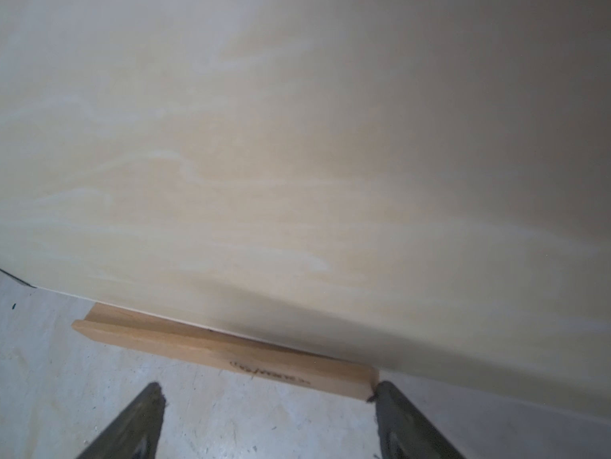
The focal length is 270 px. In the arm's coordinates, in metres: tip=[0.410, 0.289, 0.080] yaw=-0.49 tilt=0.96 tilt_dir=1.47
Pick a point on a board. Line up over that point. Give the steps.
Board: at (348, 170)
Spot straight below the gripper: (327, 377)
Error right in the image: about 0.044 m
Error up in the image: about 0.037 m
Image right, in the arm's axes = (cos(yaw), sin(yaw)) = (cos(-0.49), sin(-0.49)) = (0.882, -0.471)
Image up, in the arm's axes = (-sin(yaw), cos(yaw)) = (0.471, 0.882)
Move = error right * image right + error up * image up = 0.044 * (0.882, -0.471) + 0.037 * (0.471, 0.882) = (0.056, 0.012) m
New position = tip + move = (0.410, 0.289) + (0.056, 0.012) = (0.466, 0.301) m
Distance to move = sqrt(0.056^2 + 0.012^2) = 0.057 m
Lined up before the move (within 0.02 m)? 0.057 >= 0.02, so no
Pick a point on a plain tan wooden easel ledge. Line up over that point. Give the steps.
Plain tan wooden easel ledge: at (128, 330)
Spot straight below the gripper: (327, 377)
Error right in the image: about -0.121 m
Error up in the image: about 0.024 m
Image right, in the arm's axes = (cos(yaw), sin(yaw)) = (cos(-0.49), sin(-0.49)) = (0.882, -0.471)
Image up, in the arm's axes = (-sin(yaw), cos(yaw)) = (0.471, 0.882)
Move = error right * image right + error up * image up = -0.121 * (0.882, -0.471) + 0.024 * (0.471, 0.882) = (-0.095, 0.078) m
New position = tip + move = (0.410, 0.289) + (-0.095, 0.078) = (0.315, 0.367) m
Distance to move = sqrt((-0.095)^2 + 0.078^2) = 0.123 m
Lined up before the move (within 0.02 m)? 0.123 >= 0.02, so no
